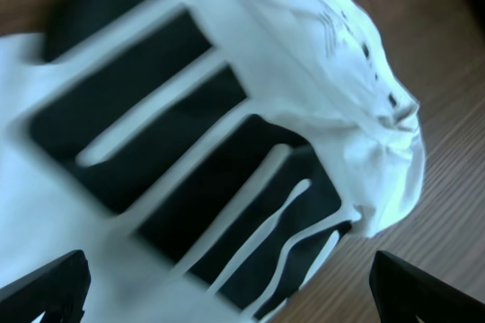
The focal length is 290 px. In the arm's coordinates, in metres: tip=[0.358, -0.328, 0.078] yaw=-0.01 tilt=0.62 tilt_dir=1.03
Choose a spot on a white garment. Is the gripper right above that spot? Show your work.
White garment: pixel (22, 218)
Where the gripper would land: (181, 226)
Gap right in the picture ~ -0.082 m
Gap up in the picture ~ 0.007 m
Picture right, in the arm's axes = (cos(yaw), sin(yaw)) = (cos(-0.01), sin(-0.01)) = (1.000, -0.010)
Picture up, in the arm's axes = (-sin(yaw), cos(yaw)) = (0.010, 1.000)
Move = gap right * picture right + gap up * picture up = -0.082 * (1.000, -0.010) + 0.007 * (0.010, 1.000) = (-0.082, 0.008) m
New position = tip + move = (0.358, -0.328) + (-0.082, 0.008) = (0.276, -0.320) m
Length of the move = sqrt((-0.082)**2 + 0.008**2) = 0.082 m
Lined up (within 0.02 m)? 0.082 >= 0.02, so no
